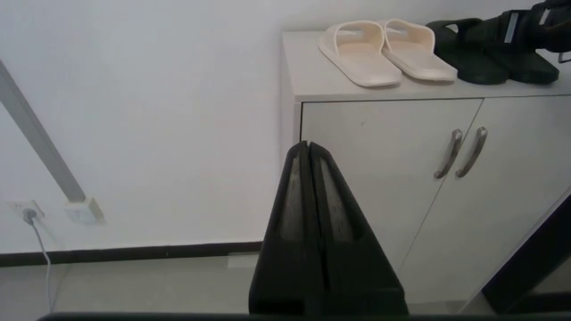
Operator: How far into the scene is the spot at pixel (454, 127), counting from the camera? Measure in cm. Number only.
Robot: 36.2
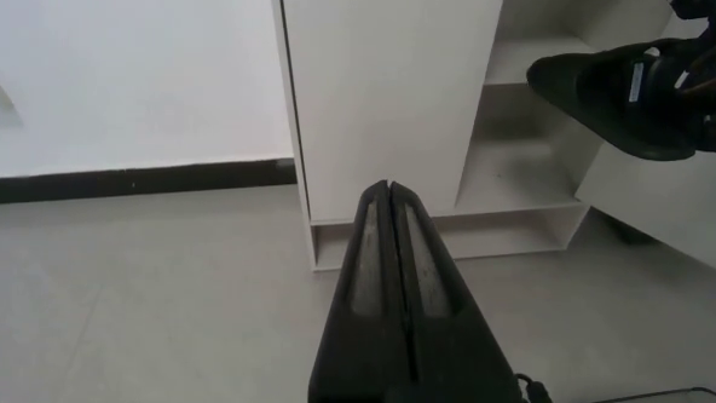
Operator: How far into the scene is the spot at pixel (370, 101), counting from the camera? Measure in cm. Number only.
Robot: 44.4
